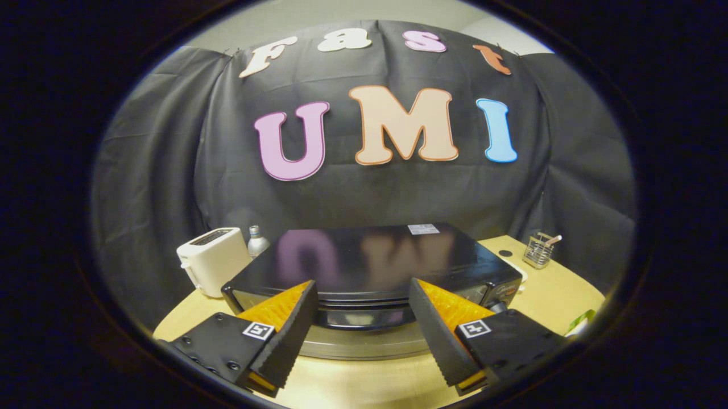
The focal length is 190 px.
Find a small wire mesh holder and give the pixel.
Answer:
(538, 250)

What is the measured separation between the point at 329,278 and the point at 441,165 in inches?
21.68

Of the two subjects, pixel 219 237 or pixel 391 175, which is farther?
pixel 391 175

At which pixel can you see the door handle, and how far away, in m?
(359, 318), 0.135 m

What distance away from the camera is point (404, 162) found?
57.2 cm

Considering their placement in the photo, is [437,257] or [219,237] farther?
[219,237]

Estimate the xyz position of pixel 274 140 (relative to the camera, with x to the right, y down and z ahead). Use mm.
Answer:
(-333, -290, 555)

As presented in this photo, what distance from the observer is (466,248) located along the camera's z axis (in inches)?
8.74

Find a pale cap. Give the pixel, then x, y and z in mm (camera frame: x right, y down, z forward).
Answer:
(254, 228), at (-265, 44, 375)

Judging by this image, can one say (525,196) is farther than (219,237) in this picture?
Yes

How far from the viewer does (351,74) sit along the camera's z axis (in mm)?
479

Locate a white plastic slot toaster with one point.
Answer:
(211,258)

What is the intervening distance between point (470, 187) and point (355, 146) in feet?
1.41

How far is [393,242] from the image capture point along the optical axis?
0.852 ft

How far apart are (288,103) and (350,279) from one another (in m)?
0.68

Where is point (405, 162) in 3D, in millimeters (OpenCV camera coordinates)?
(120, -184, 571)

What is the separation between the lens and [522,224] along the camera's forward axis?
0.65 m

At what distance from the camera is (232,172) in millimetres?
572

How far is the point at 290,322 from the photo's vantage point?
3.14 inches

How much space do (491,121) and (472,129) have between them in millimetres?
121

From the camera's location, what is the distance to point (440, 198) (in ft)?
1.99

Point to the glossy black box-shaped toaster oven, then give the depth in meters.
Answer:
[369, 261], 0.208 meters
